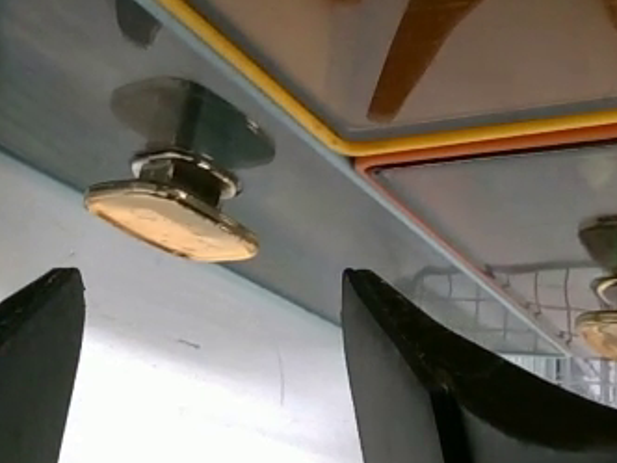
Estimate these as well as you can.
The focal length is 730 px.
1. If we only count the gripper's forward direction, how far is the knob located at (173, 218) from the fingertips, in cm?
1.0 centimetres from the fingertips.
